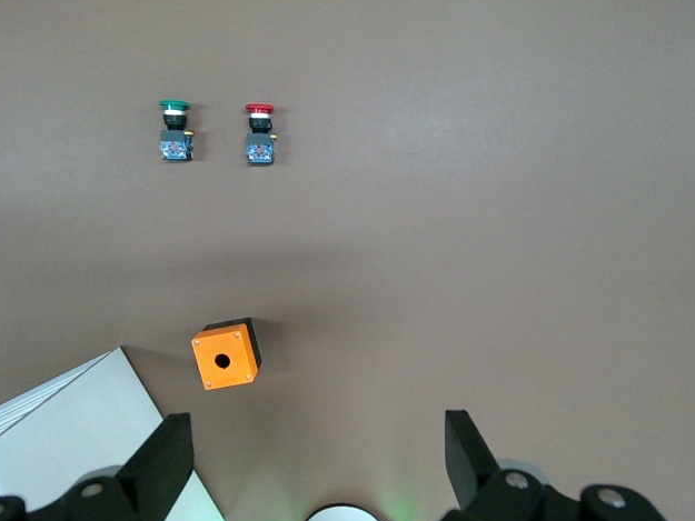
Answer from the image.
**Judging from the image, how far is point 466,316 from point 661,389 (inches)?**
approx 13.4 in

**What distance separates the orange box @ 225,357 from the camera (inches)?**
It's 24.3 in away.

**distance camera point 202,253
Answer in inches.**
Roughly 25.3 in from the viewpoint.

